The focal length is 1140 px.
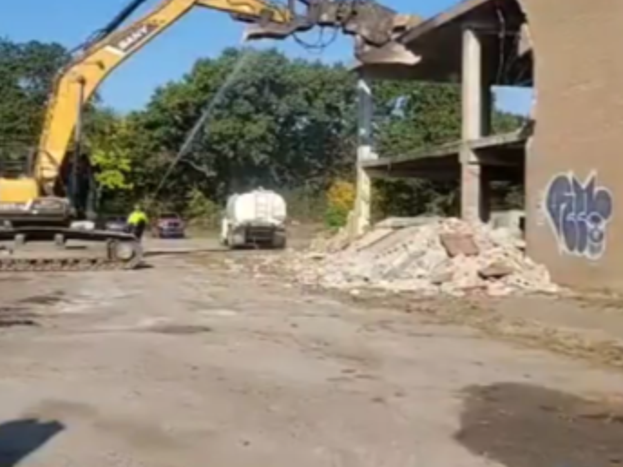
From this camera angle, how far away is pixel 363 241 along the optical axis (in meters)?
28.8

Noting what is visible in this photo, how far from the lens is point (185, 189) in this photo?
77.1m

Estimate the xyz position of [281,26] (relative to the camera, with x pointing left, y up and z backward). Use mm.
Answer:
(838, 5814, -31942)

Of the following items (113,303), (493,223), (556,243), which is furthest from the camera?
(493,223)

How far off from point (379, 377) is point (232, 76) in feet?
198

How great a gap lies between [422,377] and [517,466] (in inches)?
142

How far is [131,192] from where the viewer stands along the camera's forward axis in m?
72.7

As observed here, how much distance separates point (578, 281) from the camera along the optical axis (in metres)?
22.5

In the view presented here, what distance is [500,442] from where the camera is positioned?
309 inches

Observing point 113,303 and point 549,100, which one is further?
point 549,100

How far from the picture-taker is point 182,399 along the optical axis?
9315 mm

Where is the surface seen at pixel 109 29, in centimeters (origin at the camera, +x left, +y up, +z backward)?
(542, 547, -3052)

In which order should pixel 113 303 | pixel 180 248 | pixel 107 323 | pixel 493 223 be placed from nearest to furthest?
pixel 107 323 → pixel 113 303 → pixel 493 223 → pixel 180 248

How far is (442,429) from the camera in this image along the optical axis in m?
8.23

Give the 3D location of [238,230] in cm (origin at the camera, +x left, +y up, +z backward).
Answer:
(287, 11, -4476)

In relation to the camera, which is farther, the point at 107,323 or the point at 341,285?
the point at 341,285

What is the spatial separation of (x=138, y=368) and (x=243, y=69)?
67.5m

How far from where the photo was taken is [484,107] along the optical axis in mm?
31959

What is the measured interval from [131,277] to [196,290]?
3.76m

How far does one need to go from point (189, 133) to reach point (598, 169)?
5567 centimetres

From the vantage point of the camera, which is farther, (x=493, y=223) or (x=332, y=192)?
(x=332, y=192)

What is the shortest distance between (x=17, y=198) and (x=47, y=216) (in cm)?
134

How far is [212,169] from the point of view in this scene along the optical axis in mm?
77794
